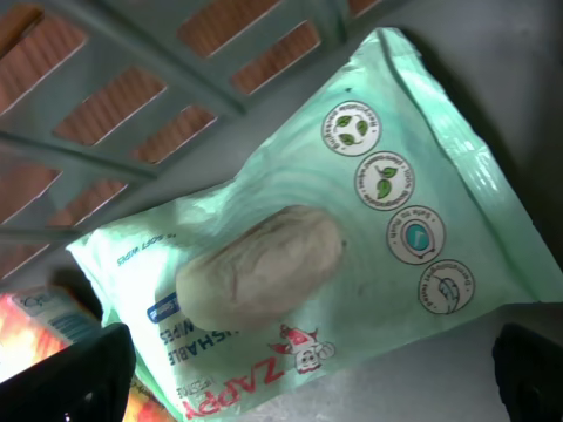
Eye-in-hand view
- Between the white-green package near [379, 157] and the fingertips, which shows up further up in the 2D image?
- In the 2D image, the white-green package near [379, 157] appears further up.
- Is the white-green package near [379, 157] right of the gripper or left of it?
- Pretty sure it's right.
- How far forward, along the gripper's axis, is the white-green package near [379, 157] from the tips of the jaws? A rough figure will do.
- The white-green package near [379, 157] is 0.02 m ahead.
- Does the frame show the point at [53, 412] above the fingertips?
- No.
